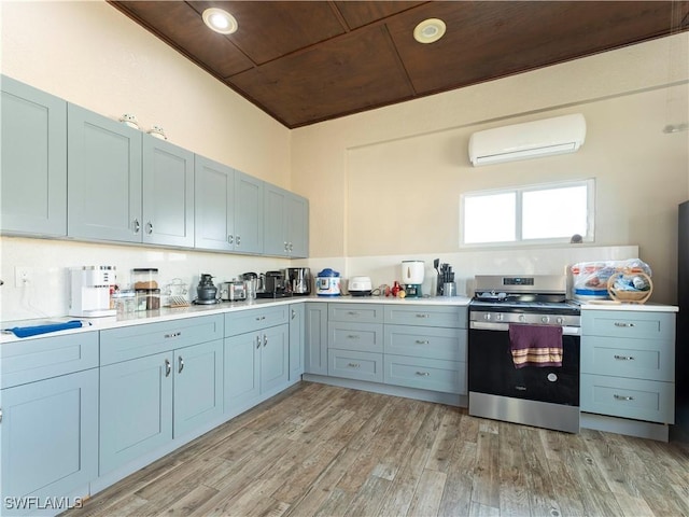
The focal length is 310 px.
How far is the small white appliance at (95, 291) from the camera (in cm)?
187.5
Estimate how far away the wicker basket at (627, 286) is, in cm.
234.6
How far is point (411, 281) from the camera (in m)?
3.21
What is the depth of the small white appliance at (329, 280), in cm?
345.1
